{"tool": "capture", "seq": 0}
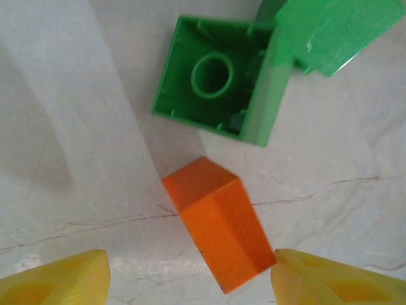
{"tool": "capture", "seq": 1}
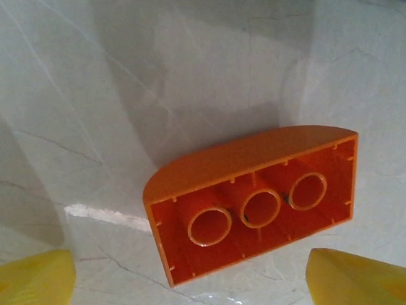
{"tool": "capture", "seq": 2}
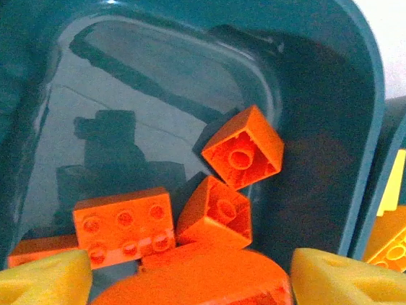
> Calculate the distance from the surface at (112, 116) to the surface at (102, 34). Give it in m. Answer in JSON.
{"answer_m": 0.043}
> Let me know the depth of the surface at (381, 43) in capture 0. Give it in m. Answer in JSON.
{"answer_m": 0.122}
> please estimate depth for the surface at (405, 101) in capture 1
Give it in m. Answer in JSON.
{"answer_m": 0.116}
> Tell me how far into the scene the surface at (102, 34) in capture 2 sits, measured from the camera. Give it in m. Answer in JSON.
{"answer_m": 0.145}
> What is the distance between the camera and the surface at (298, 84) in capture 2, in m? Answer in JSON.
{"answer_m": 0.163}
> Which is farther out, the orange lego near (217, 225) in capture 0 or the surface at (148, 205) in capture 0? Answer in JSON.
{"answer": "surface at (148, 205) in capture 0"}
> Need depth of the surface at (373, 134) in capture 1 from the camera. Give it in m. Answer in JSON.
{"answer_m": 0.117}
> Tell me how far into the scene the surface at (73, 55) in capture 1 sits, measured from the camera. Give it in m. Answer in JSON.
{"answer_m": 0.073}
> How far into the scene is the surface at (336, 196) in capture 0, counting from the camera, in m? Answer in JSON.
{"answer_m": 0.129}
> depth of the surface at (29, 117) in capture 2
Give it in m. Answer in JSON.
{"answer_m": 0.134}
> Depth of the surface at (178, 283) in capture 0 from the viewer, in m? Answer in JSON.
{"answer_m": 0.113}
